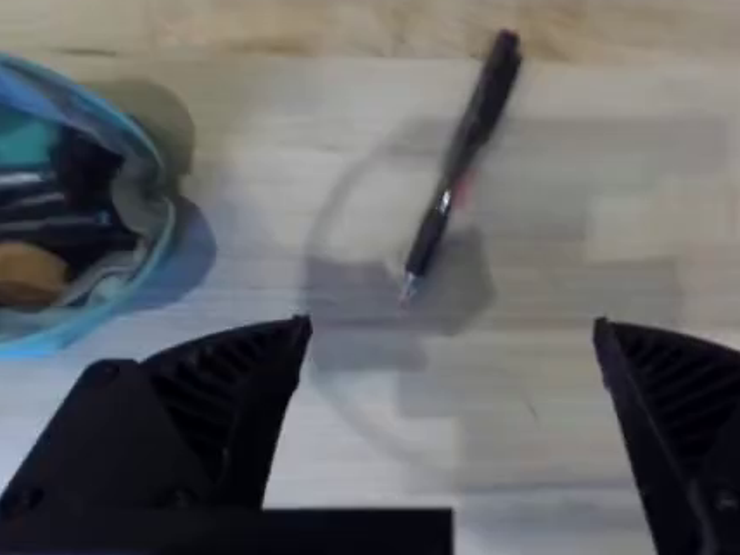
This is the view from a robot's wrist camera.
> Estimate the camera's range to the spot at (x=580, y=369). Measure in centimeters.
32.0 cm
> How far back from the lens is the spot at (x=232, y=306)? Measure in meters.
0.330 m
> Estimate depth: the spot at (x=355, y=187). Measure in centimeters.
31.9 cm
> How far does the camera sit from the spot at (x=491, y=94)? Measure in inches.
11.9 in
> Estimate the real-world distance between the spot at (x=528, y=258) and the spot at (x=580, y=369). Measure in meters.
0.065 m
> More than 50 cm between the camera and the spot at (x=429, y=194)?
nope
